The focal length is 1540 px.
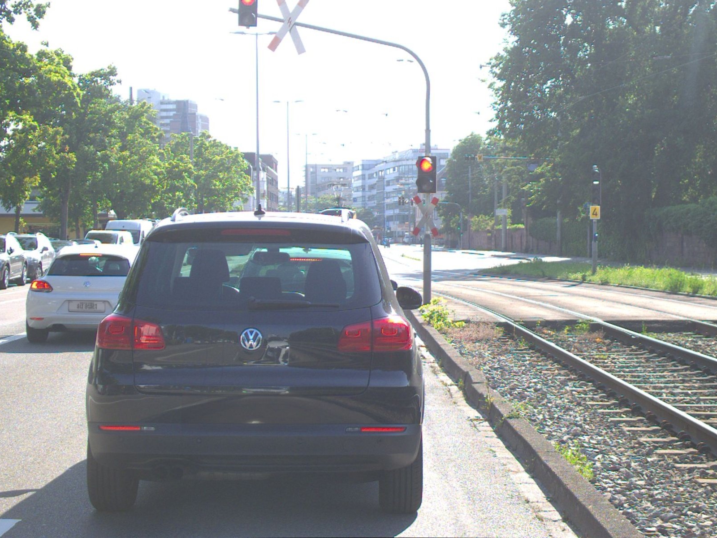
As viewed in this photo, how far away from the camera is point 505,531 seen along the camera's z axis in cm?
816

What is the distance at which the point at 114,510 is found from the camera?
8150 millimetres

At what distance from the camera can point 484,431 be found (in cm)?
1254

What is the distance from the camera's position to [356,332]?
766 cm

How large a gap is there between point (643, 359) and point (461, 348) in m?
2.31

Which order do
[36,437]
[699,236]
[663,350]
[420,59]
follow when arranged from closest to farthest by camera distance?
[36,437] → [663,350] → [420,59] → [699,236]

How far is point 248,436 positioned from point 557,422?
5.51 metres

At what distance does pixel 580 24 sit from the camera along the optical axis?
234 feet

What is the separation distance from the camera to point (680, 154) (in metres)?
68.1

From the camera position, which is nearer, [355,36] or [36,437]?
[36,437]

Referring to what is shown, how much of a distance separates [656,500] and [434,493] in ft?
4.35

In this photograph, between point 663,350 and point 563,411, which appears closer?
point 563,411

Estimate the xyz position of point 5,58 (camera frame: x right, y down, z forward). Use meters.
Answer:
(-11.77, -6.97, 51.20)

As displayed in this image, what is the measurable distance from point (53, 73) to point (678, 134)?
97.7ft

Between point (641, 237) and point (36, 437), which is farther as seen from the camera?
point (641, 237)

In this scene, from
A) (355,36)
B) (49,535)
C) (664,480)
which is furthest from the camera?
(355,36)

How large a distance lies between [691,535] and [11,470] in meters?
4.46

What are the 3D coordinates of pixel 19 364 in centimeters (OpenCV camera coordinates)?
(-394, 111, 1791)

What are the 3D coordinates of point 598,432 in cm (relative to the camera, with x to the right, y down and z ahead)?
(193, 131, 1234)

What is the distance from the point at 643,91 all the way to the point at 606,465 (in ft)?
204

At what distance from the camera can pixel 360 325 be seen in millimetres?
7652

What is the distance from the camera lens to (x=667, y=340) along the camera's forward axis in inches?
908

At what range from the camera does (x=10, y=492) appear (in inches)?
357
